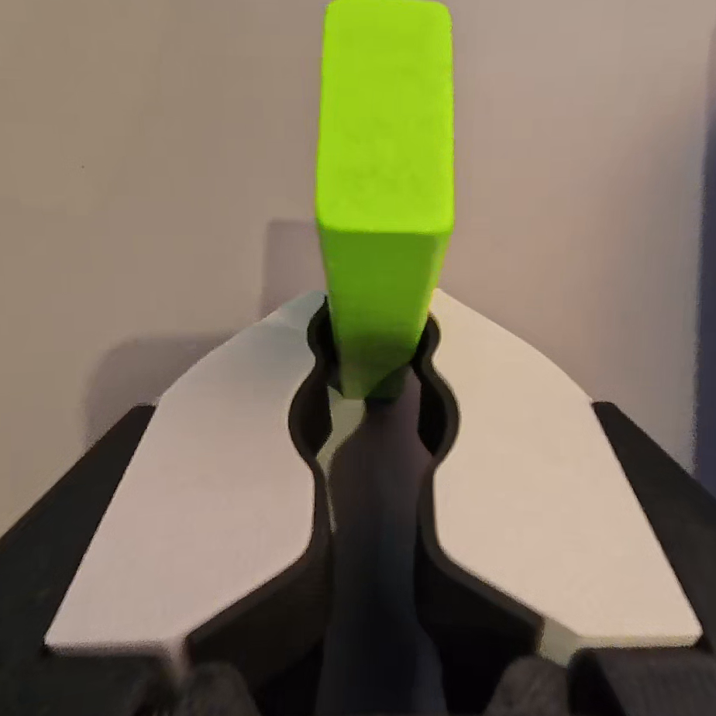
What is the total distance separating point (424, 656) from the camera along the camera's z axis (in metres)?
0.14

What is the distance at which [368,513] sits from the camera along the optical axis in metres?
0.14

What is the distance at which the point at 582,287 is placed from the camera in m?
0.16

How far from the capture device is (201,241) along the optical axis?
157 millimetres

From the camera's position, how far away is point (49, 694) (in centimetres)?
6.2

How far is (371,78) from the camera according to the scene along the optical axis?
68mm

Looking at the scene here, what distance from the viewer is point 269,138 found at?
167mm

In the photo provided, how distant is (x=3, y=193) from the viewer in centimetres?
15.5

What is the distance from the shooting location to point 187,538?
0.250 ft
